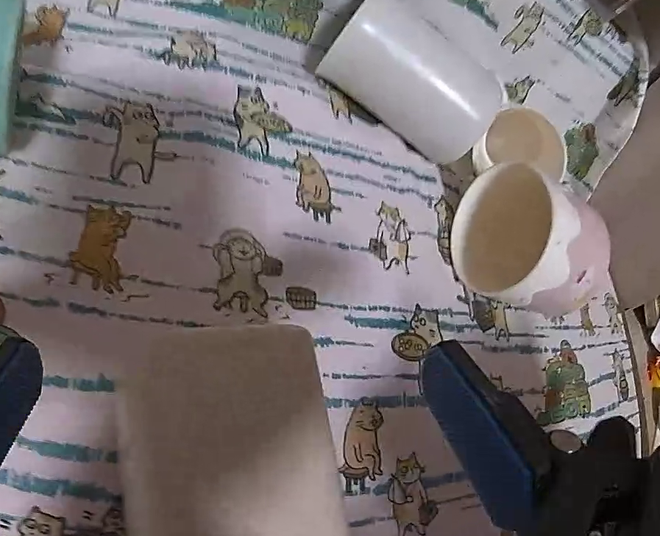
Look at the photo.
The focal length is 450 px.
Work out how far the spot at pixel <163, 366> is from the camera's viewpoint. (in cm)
12.4 centimetres
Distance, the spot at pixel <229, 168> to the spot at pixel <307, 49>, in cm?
13.9 centimetres
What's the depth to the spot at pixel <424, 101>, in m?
0.271 metres
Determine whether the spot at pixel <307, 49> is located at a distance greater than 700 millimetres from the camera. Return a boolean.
False
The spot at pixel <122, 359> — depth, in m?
0.169 metres
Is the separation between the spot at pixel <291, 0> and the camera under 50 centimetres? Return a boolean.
True
